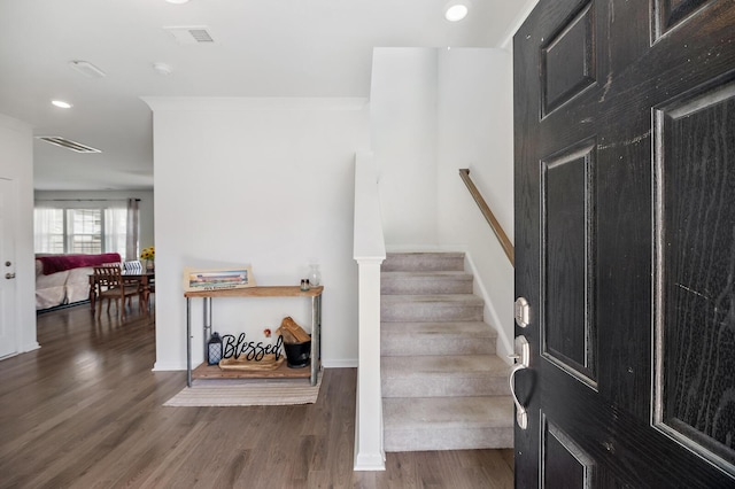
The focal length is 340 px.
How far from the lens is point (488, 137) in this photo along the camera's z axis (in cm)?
270

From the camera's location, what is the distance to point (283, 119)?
124 inches

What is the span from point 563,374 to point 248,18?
2.30 meters

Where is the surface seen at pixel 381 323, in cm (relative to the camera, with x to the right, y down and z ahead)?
(11, 62, 266)

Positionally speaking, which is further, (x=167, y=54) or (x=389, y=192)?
(x=389, y=192)

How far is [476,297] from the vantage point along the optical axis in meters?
2.80

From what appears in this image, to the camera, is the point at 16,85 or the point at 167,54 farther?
the point at 16,85

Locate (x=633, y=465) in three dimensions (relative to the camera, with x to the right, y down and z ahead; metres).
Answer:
(0.44, 0.36, 0.55)

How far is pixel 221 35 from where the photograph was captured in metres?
2.11

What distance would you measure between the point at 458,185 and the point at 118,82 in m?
3.10

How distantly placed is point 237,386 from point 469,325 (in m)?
1.95

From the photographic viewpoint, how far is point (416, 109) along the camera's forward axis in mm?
4305

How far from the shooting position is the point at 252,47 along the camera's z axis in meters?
2.26

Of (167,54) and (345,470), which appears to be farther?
(167,54)

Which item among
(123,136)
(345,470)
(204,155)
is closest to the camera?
(345,470)

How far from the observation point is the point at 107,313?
5.54 meters

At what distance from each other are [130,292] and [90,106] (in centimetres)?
340

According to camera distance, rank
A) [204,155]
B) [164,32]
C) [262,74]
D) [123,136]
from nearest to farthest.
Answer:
[164,32]
[262,74]
[204,155]
[123,136]

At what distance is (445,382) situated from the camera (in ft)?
7.06

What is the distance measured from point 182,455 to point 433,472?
1.40 metres

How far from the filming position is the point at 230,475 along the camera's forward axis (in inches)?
68.3

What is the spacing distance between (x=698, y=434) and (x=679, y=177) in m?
0.36

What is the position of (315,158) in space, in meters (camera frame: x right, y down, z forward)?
(-0.49, -0.81, 3.18)
